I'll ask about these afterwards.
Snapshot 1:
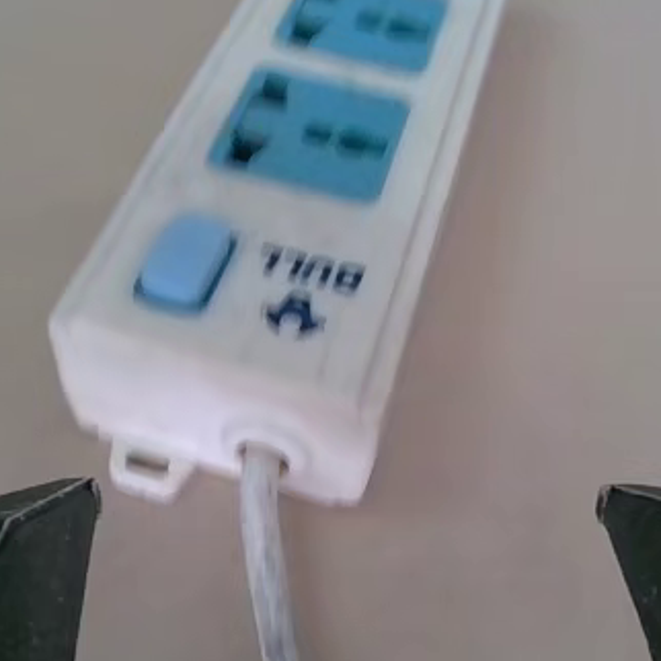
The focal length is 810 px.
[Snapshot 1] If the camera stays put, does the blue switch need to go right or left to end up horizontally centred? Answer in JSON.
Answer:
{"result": "right"}
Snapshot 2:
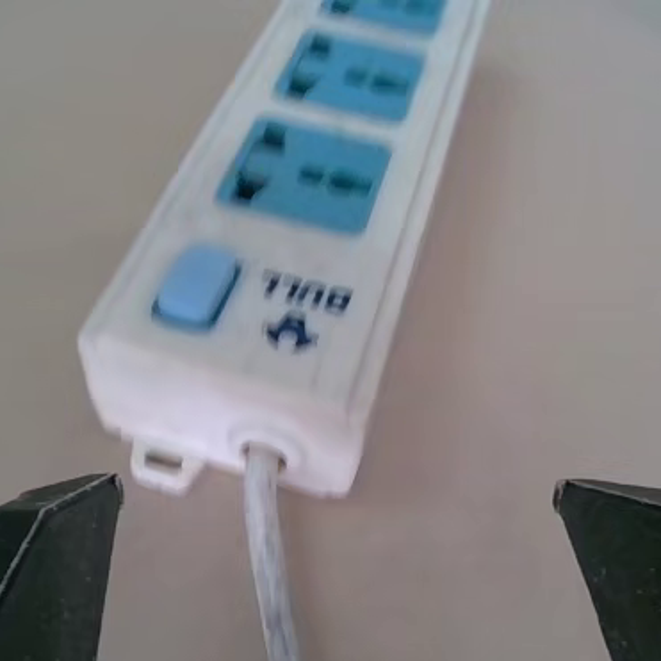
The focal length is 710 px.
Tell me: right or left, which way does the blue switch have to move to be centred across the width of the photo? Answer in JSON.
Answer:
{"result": "right"}
